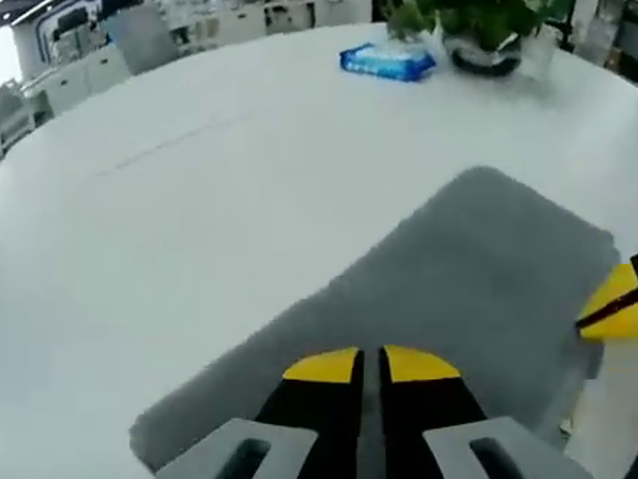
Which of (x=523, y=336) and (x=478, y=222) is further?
(x=478, y=222)

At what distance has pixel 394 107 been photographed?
0.405m

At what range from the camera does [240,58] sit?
67.2 cm

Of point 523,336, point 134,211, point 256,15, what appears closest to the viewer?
point 523,336

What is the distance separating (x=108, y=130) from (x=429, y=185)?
0.589 metres

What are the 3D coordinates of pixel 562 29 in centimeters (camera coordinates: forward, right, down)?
(101.0, 133.9, -119.7)

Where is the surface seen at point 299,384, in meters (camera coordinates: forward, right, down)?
(0.089, -0.007, 0.045)

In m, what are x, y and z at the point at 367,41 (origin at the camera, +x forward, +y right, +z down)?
(0.721, 0.118, -0.553)

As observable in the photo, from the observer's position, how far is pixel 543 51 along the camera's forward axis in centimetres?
43.3

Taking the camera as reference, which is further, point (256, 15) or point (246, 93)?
point (256, 15)

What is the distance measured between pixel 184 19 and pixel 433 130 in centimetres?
292.3

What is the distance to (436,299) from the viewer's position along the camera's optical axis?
19.5 centimetres

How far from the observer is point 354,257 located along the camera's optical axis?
0.228 metres

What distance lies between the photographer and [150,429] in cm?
14.5

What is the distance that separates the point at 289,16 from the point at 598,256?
4.153 m

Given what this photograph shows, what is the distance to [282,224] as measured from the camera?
0.850 ft

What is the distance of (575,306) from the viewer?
0.168 meters

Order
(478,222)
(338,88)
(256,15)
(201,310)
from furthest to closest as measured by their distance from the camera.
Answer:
1. (256,15)
2. (338,88)
3. (478,222)
4. (201,310)

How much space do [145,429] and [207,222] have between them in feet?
0.603

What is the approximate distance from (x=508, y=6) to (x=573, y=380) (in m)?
0.583

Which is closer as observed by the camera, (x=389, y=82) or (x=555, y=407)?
(x=555, y=407)

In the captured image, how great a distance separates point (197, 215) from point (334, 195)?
13.3cm

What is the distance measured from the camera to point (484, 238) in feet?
0.747
